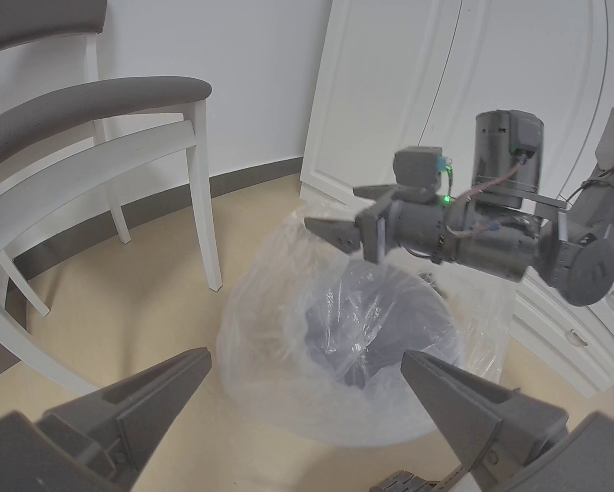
Of the surface at [227, 228] and the surface at [216, 428], which is a longer way from the camera? -> The surface at [227, 228] sits farther back.
I need to know which of the surface at [167, 177] and the surface at [133, 344] is farther from the camera. -> The surface at [167, 177] is further away.
Say which is more distant from the camera: the surface at [214, 339] or the surface at [307, 162]. -> The surface at [307, 162] is deeper.
In the actual world, the surface at [262, 141] is how far from the surface at [216, 428]? -> Roughly 96.3 cm in a straight line.
What depth does the camera see the surface at [262, 141] at? -> 85.4 cm or so.
